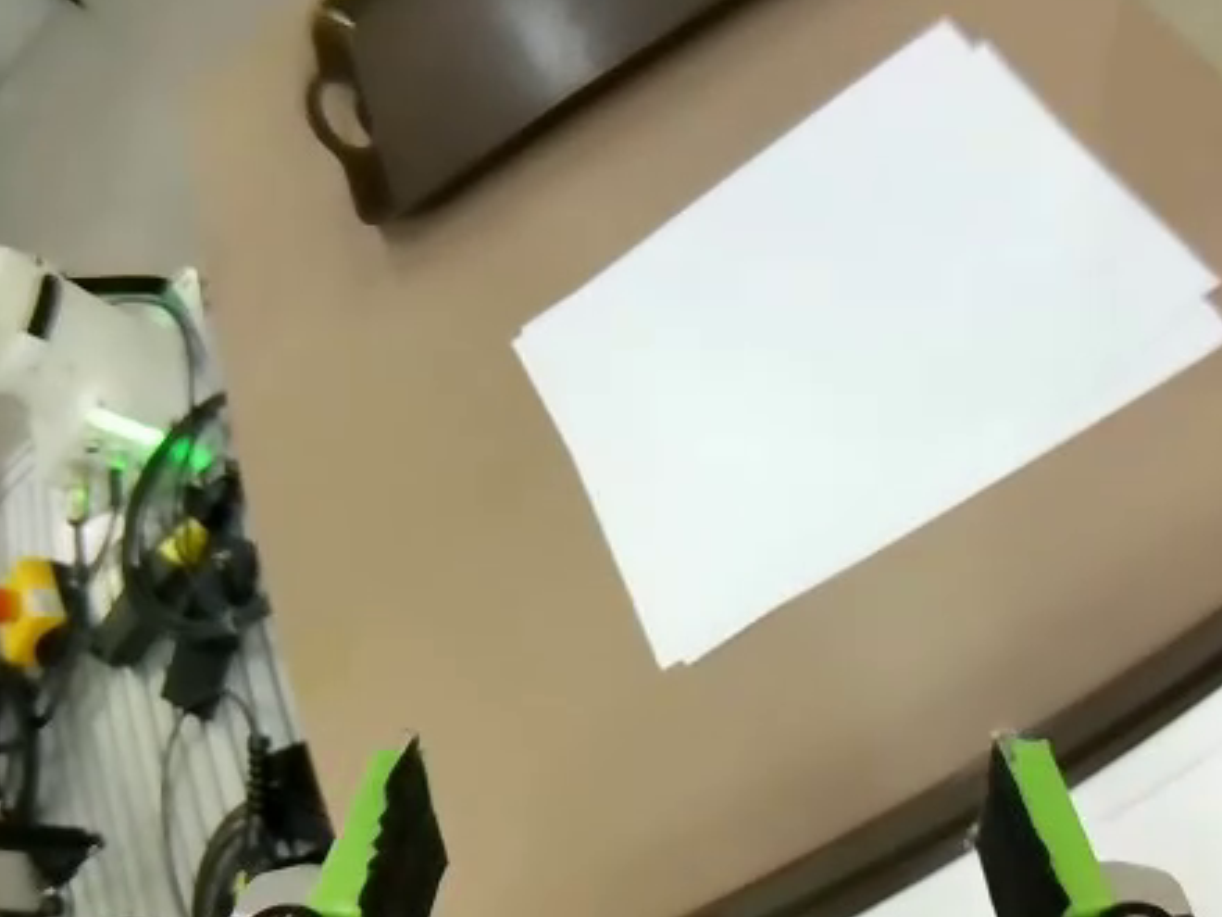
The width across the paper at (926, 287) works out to 295 mm.
